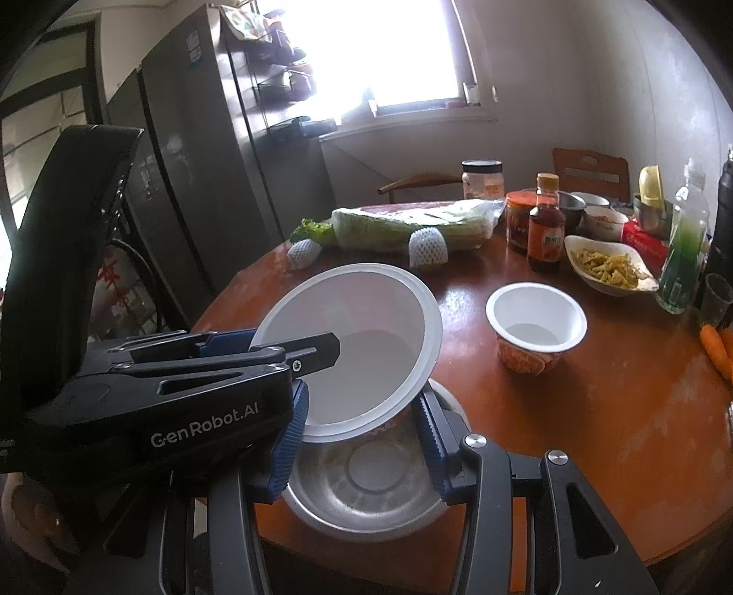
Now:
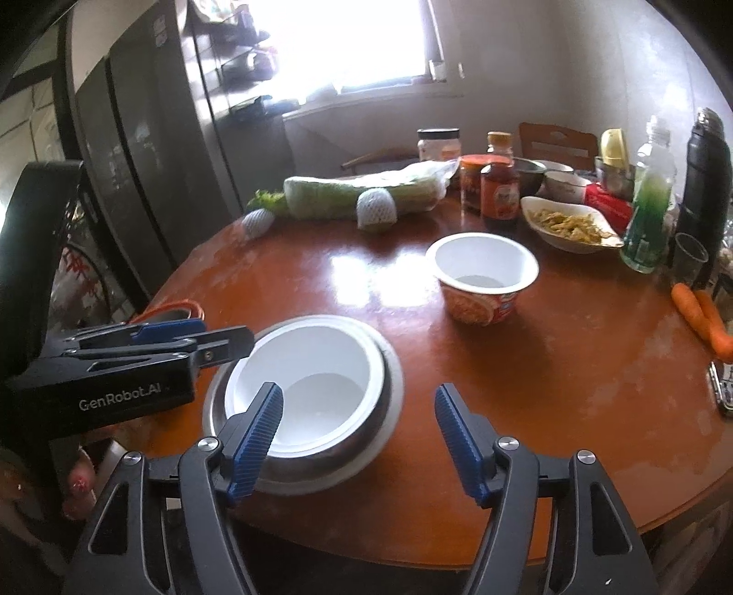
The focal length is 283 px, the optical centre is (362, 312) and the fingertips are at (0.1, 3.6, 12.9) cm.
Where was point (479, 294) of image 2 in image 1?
[536, 351]
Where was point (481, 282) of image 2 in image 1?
[534, 334]
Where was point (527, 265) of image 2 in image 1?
[577, 319]
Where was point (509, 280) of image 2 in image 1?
[560, 334]
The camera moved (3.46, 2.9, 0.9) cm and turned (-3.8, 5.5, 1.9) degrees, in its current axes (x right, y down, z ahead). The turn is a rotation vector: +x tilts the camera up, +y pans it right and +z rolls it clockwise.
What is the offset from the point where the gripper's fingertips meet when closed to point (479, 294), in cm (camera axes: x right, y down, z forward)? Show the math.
In image 1: (536, 351)
Lens distortion: too large to triangulate
Depth ≈ 21.0 cm
Right of the camera ≈ 9.3 cm
Down from the camera ≈ -1.5 cm
From the fingertips = (right, down, depth) - fingertips = (9.3, -1.5, 21.0) - (0.1, 3.6, 12.9) = (9.2, -5.1, 8.1) cm
If I closed now, would that point be between the fingertips? no
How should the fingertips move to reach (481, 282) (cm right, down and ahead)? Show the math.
In image 1: (534, 334)
Lens distortion: too large to triangulate
Depth ≈ 29.1 cm
Right of the camera ≈ 13.2 cm
Down from the camera ≈ -3.3 cm
From the fingertips = (right, down, depth) - fingertips = (13.2, -3.3, 29.1) - (0.1, 3.6, 12.9) = (13.1, -6.9, 16.2) cm
If I closed now, would that point be between the fingertips? no
